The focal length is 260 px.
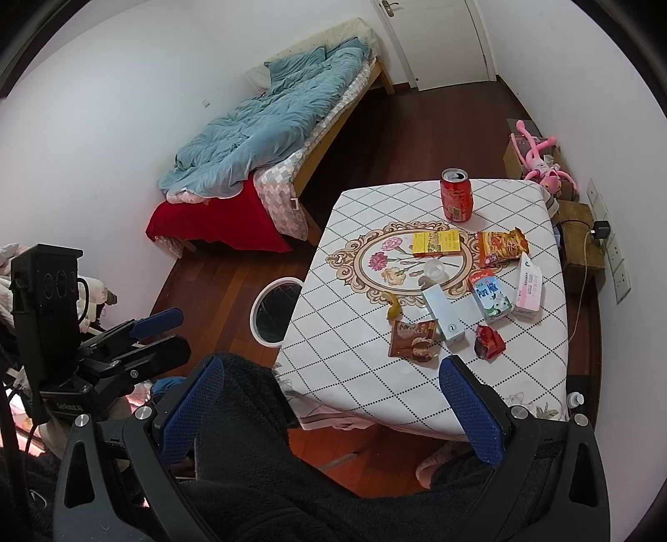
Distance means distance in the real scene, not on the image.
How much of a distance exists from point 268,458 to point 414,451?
558 millimetres

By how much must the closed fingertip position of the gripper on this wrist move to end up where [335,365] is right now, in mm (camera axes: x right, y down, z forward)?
(6, 121, 345)

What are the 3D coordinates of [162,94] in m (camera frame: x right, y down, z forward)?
(-1.589, -1.770, 1.514)

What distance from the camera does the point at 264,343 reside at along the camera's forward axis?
2.626 feet

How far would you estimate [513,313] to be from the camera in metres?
0.361

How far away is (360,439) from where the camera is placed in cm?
76.1

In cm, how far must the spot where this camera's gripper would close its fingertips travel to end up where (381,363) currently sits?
33.8

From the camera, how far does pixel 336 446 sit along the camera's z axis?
78.3 centimetres

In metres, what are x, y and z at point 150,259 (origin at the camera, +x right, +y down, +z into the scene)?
(-1.536, -0.205, 1.781)

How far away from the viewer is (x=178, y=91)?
64.54 inches

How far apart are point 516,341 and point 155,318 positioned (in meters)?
0.500

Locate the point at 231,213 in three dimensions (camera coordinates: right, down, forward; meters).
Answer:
(-0.498, -0.349, 1.181)

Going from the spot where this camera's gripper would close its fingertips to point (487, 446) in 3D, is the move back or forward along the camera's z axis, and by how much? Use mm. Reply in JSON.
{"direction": "back", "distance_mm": 69}

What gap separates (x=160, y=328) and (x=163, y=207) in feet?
6.215

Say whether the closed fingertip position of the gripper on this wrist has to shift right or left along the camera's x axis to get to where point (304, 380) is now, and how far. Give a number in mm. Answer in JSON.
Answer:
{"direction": "left", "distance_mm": 55}

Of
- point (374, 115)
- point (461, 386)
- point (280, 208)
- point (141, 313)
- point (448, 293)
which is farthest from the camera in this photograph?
point (374, 115)

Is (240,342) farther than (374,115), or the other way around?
(374,115)

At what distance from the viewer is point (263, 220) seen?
1.133 meters

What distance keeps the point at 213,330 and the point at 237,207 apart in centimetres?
72.8

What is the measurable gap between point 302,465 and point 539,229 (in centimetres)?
66.0

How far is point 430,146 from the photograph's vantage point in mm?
1370

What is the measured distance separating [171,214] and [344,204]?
1410 millimetres

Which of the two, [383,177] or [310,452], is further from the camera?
[383,177]

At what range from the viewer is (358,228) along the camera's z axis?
0.633m

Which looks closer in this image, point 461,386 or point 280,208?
point 461,386

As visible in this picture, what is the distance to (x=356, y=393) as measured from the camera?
16.87 inches

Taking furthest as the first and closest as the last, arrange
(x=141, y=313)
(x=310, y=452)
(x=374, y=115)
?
1. (x=374, y=115)
2. (x=141, y=313)
3. (x=310, y=452)
